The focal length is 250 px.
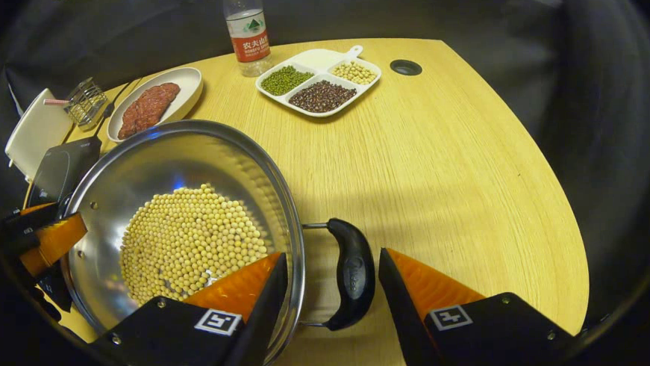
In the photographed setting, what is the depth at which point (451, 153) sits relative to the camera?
0.774ft

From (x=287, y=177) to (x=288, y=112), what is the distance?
0.115 m

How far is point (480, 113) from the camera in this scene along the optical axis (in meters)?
0.265

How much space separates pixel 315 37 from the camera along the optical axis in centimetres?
42.0

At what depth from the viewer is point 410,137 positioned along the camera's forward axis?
254mm

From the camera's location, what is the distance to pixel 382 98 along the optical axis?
11.74 inches

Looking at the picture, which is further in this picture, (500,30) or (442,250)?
(500,30)

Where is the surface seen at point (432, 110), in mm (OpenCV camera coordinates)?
(141, -103, 277)

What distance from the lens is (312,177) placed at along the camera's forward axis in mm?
240

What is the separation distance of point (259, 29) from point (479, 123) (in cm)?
36.1

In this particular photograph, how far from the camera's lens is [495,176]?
0.212m

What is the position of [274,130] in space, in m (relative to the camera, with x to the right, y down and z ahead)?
(-0.063, -0.073, 0.285)

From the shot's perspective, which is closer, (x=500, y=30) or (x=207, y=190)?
(x=207, y=190)

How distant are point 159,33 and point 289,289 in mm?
616

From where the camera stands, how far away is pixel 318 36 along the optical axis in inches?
16.43

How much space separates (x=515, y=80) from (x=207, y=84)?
0.700 meters

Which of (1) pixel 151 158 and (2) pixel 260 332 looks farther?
(1) pixel 151 158

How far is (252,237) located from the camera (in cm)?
19.3

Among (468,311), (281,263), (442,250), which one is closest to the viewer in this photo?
(468,311)

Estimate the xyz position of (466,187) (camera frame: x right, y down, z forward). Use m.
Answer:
(0.142, 0.008, 0.211)

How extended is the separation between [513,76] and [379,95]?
42.9 centimetres

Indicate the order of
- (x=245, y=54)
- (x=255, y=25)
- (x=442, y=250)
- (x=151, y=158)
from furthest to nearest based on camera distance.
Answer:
1. (x=245, y=54)
2. (x=255, y=25)
3. (x=151, y=158)
4. (x=442, y=250)

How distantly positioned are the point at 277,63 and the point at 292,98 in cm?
15.8
